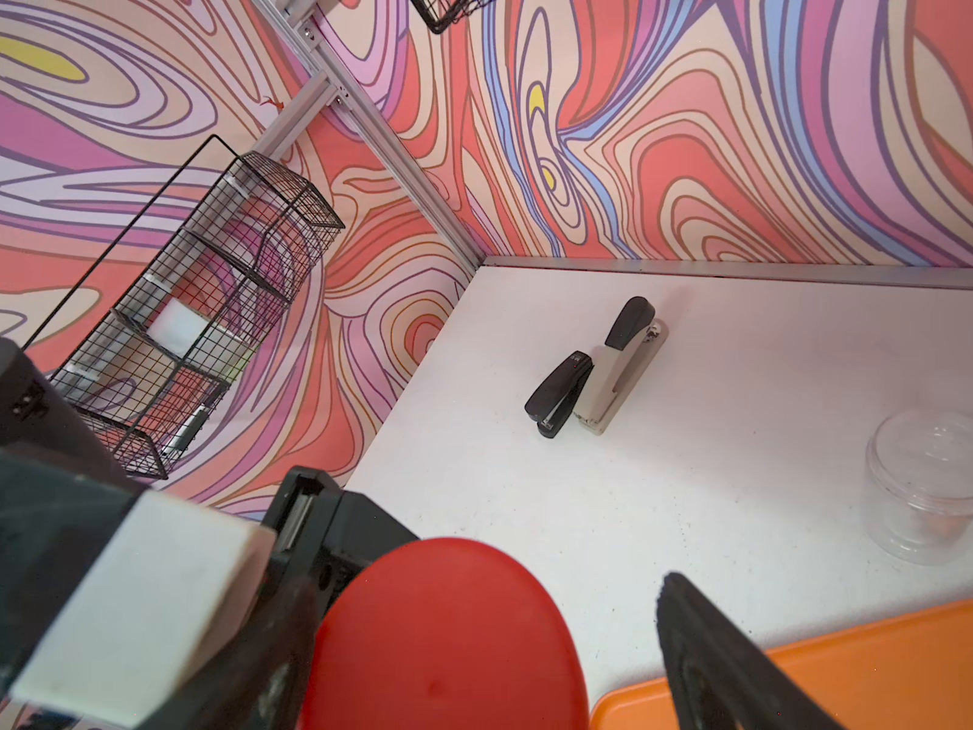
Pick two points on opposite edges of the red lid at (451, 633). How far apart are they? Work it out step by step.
Actual size ≈ 5.9 cm
Opposite edges: (317, 633), (570, 633)
Size in pixels = 570 - 317 = 253 px
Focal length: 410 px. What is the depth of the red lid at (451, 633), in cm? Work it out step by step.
Depth = focal length × actual size / size in pixels = 410 × 5.9 / 253 = 9.6 cm
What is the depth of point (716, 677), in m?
0.071
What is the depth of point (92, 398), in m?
0.501
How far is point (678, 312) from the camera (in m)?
0.501
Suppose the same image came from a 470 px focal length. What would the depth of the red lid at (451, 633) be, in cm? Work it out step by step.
Depth = focal length × actual size / size in pixels = 470 × 5.9 / 253 = 11.0 cm
